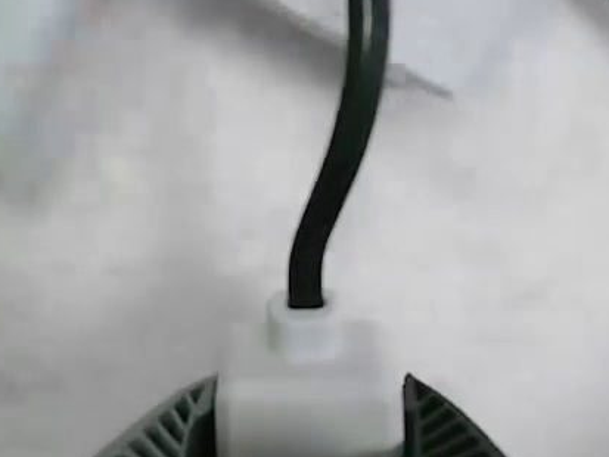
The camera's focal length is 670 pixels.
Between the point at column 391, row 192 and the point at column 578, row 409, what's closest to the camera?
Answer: The point at column 391, row 192
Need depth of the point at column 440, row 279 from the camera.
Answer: 5.5 inches
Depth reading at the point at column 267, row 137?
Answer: 4.8 inches
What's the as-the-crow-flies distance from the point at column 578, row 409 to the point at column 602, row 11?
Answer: 3.5 inches
